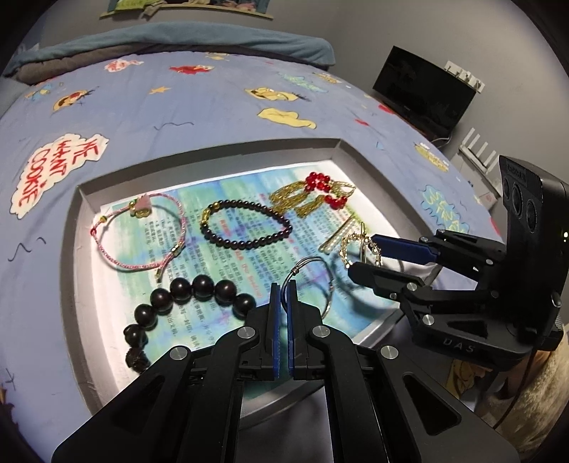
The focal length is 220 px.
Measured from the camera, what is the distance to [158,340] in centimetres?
10.5

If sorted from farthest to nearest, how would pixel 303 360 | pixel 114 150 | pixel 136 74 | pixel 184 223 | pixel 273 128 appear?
1. pixel 136 74
2. pixel 273 128
3. pixel 114 150
4. pixel 184 223
5. pixel 303 360

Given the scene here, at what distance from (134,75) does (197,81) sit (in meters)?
0.207

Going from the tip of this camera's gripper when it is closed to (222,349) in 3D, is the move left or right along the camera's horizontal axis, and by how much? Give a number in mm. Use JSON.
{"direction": "left", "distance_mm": 22}

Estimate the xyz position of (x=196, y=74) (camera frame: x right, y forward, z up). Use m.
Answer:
(-0.219, 0.407, 0.400)

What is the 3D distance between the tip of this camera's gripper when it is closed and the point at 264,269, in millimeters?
32

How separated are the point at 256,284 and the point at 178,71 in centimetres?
59.4

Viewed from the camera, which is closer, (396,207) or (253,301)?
(253,301)

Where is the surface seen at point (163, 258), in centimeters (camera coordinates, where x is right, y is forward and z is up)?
(-8.6, 13.8, -1.7)

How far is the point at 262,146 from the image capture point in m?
0.206

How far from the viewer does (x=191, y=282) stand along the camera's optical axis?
13.5cm

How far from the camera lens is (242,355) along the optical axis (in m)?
0.072

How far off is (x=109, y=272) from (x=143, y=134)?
0.191 meters

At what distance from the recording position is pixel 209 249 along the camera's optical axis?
155 millimetres

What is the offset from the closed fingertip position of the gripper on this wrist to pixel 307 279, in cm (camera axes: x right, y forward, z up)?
(1.7, 3.2, 0.2)

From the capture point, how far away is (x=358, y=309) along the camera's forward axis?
0.156 metres

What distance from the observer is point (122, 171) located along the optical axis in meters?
0.138

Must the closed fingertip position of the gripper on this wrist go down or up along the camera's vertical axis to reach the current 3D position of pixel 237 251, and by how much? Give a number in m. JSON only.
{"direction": "up", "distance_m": 0.022}

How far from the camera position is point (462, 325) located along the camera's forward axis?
3.20 inches

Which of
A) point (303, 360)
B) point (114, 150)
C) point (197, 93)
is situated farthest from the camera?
point (197, 93)

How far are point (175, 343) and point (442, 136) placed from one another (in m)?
1.572

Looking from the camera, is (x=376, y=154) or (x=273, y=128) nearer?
(x=273, y=128)

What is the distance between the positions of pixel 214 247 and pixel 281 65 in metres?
0.896

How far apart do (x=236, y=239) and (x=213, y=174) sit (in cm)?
7.3

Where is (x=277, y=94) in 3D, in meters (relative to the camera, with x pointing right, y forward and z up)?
(-0.015, 0.418, 0.316)

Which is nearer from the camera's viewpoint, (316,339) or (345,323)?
(316,339)

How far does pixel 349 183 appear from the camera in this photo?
0.253 meters
